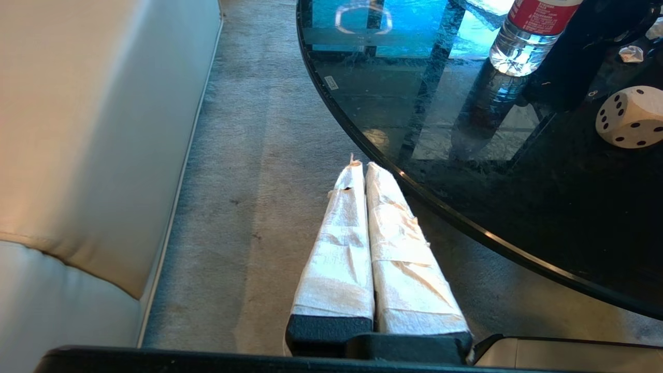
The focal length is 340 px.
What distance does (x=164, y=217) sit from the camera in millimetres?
569

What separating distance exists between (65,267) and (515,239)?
1.521ft

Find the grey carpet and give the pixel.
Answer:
[248,207]

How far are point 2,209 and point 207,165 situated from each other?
54.3cm

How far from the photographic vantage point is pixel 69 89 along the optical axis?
0.405 m

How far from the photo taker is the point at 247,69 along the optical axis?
1057mm

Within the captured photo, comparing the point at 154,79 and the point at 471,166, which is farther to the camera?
the point at 154,79

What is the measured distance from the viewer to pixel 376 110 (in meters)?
0.393

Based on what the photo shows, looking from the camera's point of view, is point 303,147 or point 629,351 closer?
point 629,351

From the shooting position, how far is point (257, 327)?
2.184ft

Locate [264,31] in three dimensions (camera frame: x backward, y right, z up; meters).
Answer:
(-1.155, -0.231, 0.558)

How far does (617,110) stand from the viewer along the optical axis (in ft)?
1.163

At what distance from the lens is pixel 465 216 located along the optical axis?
1.045ft

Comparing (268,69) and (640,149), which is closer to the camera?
(640,149)

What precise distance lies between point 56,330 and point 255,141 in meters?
0.637

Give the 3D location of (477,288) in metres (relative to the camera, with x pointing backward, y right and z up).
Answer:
(-0.717, 0.315, -0.208)

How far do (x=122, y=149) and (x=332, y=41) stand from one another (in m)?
0.319

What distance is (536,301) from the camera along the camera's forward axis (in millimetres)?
707
